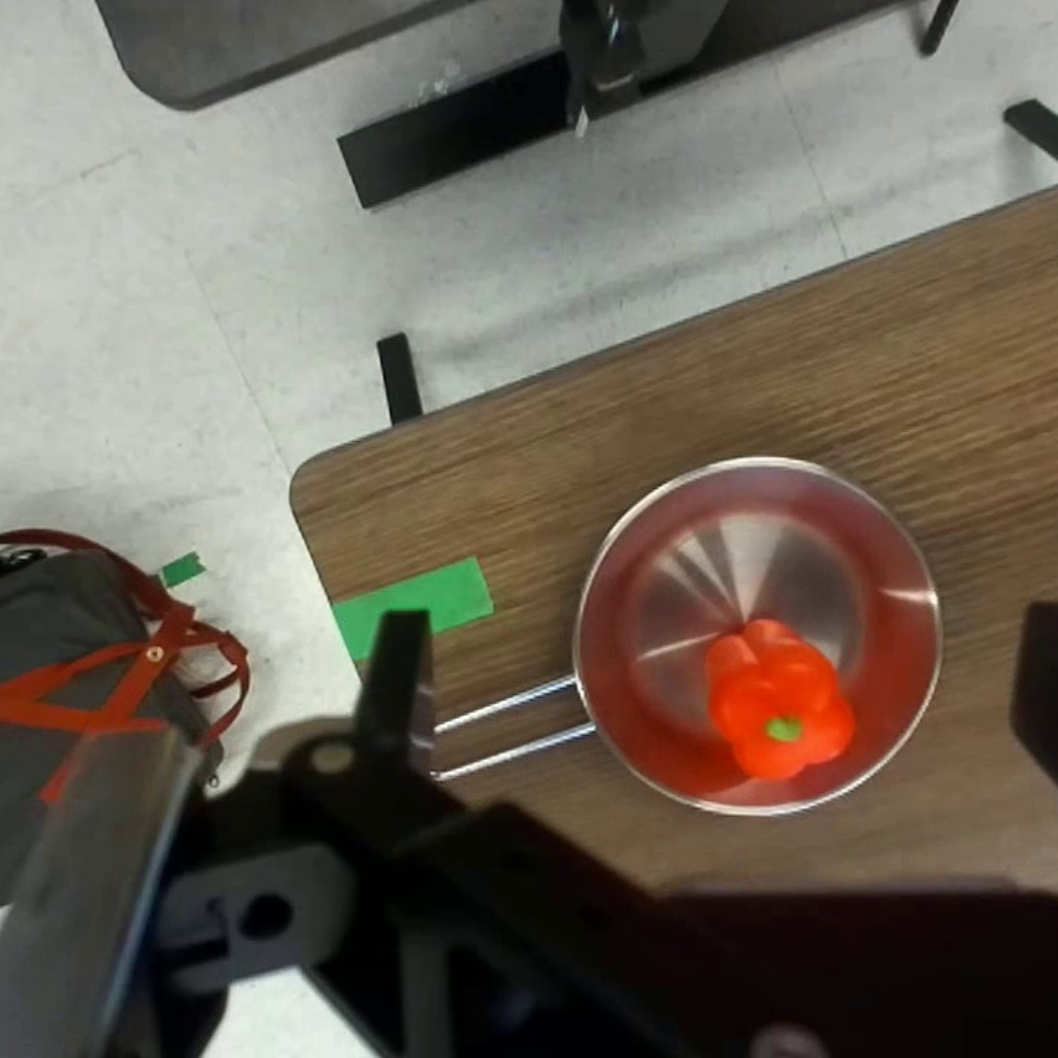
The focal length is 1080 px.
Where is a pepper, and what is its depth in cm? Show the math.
Position in the image: (779, 697)
Edges: (741, 628), (805, 769)
Span in the image = sqrt((805 - 741)^2 + (769 - 628)^2) = 155 px
Real span: about 6.0 cm
Depth = focal length * real span / span in the image = 1080 * 6.0 / 155 = 41.8 cm
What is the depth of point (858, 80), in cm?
107.2
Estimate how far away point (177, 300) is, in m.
1.108
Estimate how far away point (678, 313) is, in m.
1.119
